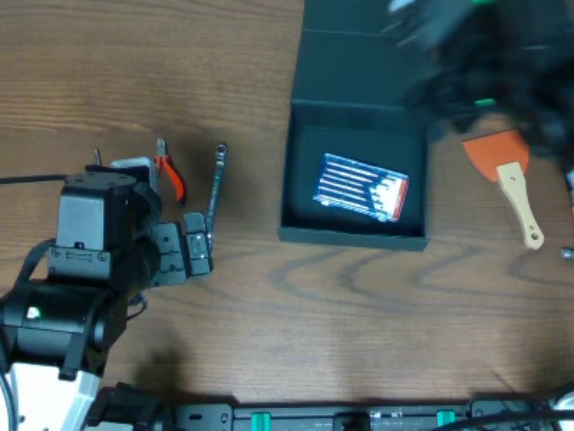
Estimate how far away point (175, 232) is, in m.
0.65
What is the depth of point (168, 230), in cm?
65.1
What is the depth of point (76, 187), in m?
0.52
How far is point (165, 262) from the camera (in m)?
0.66
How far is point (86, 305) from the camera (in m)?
0.48
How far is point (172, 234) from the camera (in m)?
0.65
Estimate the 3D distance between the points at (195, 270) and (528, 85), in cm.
38.6
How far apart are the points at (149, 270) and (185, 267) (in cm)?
4.4
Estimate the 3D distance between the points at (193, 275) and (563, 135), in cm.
40.6
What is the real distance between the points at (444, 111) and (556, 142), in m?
0.16
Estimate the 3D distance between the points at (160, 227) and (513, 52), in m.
0.37
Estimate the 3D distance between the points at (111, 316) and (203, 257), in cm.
17.5
